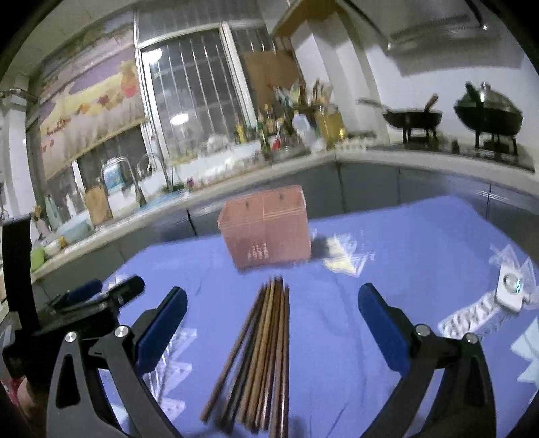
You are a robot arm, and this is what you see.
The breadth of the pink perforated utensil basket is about 157 mm.
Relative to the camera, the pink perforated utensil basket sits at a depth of 373 mm.
